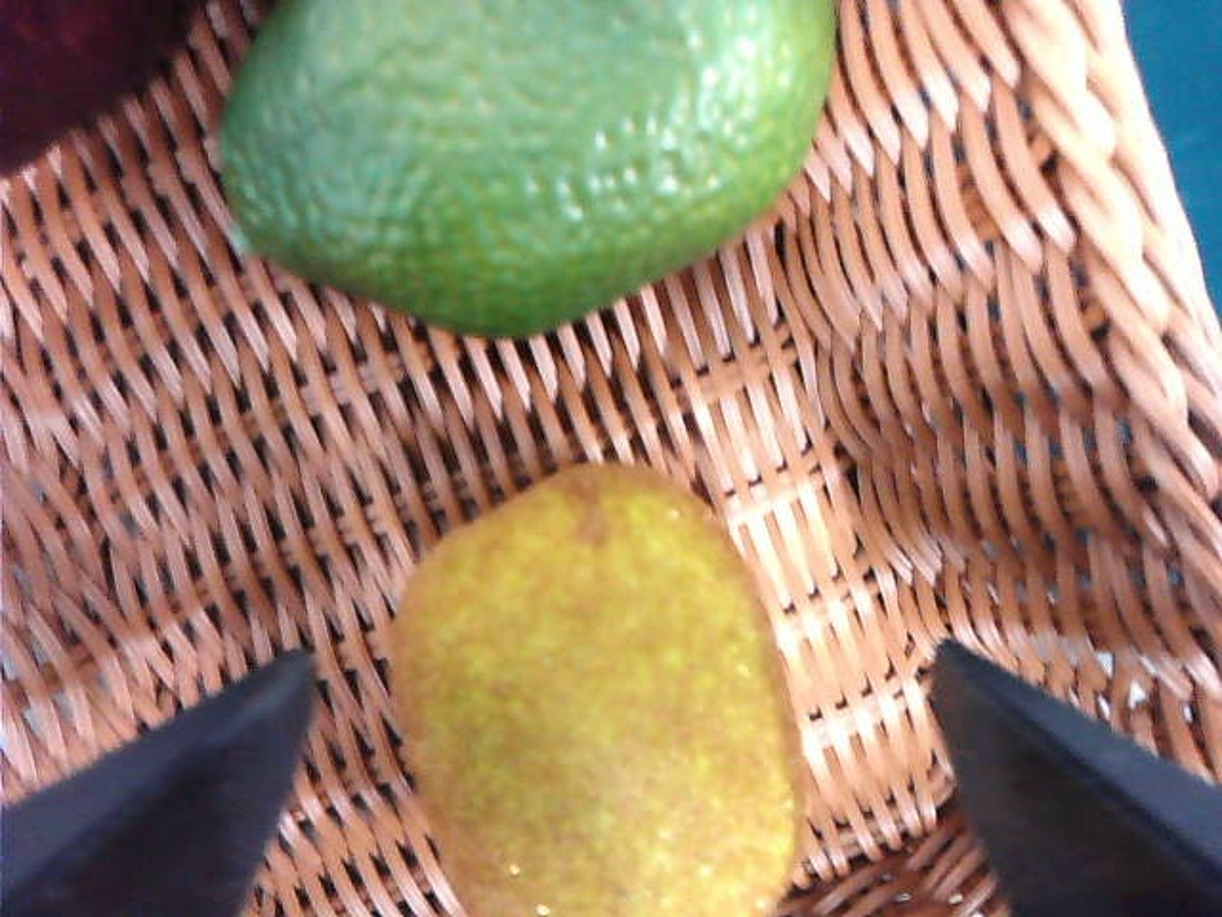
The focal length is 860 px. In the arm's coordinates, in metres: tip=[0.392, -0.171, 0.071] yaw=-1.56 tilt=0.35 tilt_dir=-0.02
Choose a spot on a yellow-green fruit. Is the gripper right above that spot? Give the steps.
Yellow-green fruit: pixel (602, 698)
Where the gripper would land: (632, 668)
Gap right in the picture ≈ -0.004 m
Gap up in the picture ≈ -0.001 m
Picture right, in the arm's axes = (cos(yaw), sin(yaw)) = (cos(-1.56), sin(-1.56)) = (0.011, -1.000)
Picture up, in the arm's axes = (-sin(yaw), cos(yaw)) = (1.000, 0.011)
Move = gap right × picture right + gap up × picture up = -0.004 × (0.011, -1.000) + (-0.001) × (1.000, 0.011) = (-0.001, 0.004) m
Goal = tip + move = (0.392, -0.171) + (-0.001, 0.004) = (0.391, -0.167) m
Distance to move = √((-0.001)² + 0.004²) = 0.004 m
Lined up (within 0.02 m)? 0.004 < 0.02, so yes
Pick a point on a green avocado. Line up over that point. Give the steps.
Green avocado: pixel (526, 144)
Where the gripper would land: (632, 668)
Gap right in the picture ≈ -0.012 m
Gap up in the picture ≈ 0.067 m
Picture right, in the arm's axes = (cos(yaw), sin(yaw)) = (cos(-1.56), sin(-1.56)) = (0.011, -1.000)
Picture up, in the arm's axes = (-sin(yaw), cos(yaw)) = (1.000, 0.011)
Move = gap right × picture right + gap up × picture up = -0.012 × (0.011, -1.000) + 0.067 × (1.000, 0.011) = (0.067, 0.013) m
Goal = tip + move = (0.392, -0.171) + (0.067, 0.013) = (0.459, -0.158) m
Distance to move = √(0.067² + 0.013²) = 0.068 m
Lined up before the move (within 0.02 m)? 0.068 ≥ 0.02, so no
